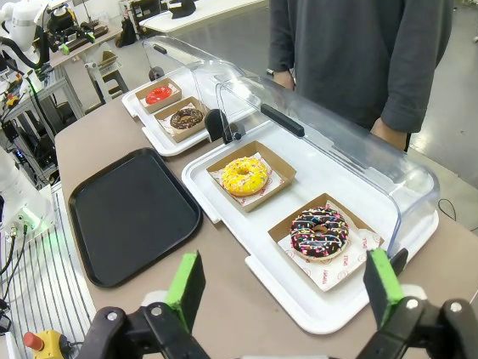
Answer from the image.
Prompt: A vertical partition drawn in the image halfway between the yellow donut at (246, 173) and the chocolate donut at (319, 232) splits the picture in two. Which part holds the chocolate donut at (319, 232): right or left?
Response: Right.

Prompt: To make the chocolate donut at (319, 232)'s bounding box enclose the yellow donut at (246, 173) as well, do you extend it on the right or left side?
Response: Left.

